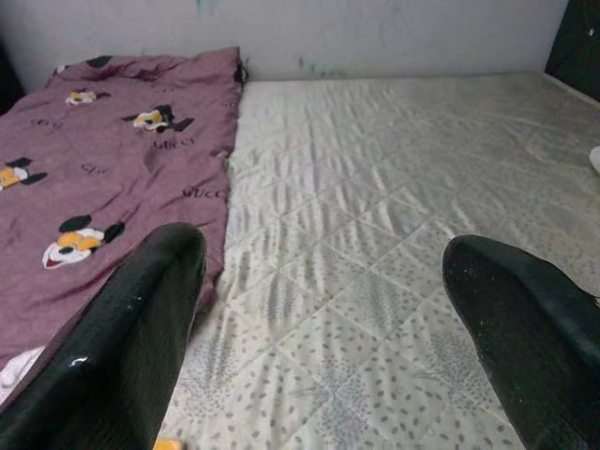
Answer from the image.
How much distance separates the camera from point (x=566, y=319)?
~6.0 centimeters
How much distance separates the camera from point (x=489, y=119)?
~105.2 centimeters
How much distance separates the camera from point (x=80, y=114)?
~106.6 centimeters
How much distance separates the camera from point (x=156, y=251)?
~8.1 centimeters
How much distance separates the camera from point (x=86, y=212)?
~72.7 centimeters
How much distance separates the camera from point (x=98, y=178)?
~81.4 centimeters
